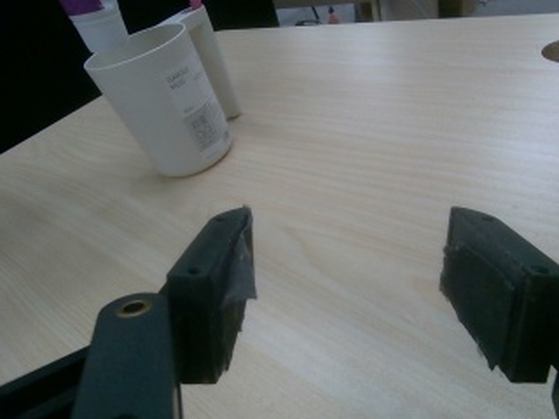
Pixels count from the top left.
How wide is the cup at column 147, row 74 where the fingers would close on it? A rough figure will do. About 67 mm.
Tell me how long the cup at column 147, row 74 is, end to end. A rough figure will do. About 115 mm.
